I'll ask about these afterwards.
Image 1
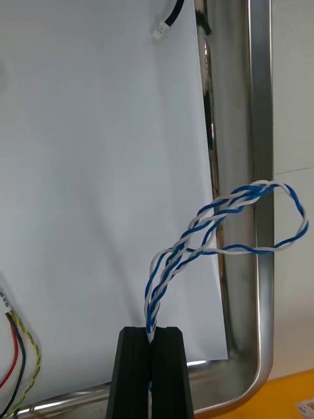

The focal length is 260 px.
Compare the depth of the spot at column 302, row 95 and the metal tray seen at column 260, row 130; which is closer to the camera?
The metal tray seen at column 260, row 130 is nearer.
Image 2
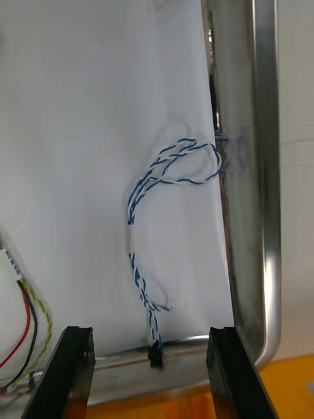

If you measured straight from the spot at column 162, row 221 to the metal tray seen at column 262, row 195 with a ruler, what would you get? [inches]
Approximately 2.4 inches.
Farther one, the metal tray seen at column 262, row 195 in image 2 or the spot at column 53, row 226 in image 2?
The farther one is the spot at column 53, row 226 in image 2.
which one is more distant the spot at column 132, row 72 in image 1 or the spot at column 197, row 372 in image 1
The spot at column 197, row 372 in image 1 is further away.
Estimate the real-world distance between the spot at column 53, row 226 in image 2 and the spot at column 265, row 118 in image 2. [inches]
They're about 5.3 inches apart.
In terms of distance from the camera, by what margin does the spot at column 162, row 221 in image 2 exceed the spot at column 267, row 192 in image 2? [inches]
1.3 inches farther.
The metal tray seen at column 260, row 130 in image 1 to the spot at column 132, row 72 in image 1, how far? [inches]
roughly 2.8 inches
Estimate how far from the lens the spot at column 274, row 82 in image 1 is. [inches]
It's roughly 5.9 inches from the lens.
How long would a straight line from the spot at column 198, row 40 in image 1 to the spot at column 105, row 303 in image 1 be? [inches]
6.5 inches or so.
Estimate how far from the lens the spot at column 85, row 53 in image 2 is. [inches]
It's roughly 5.2 inches from the lens.
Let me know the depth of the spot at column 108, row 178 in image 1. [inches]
About 5.9 inches from the camera.
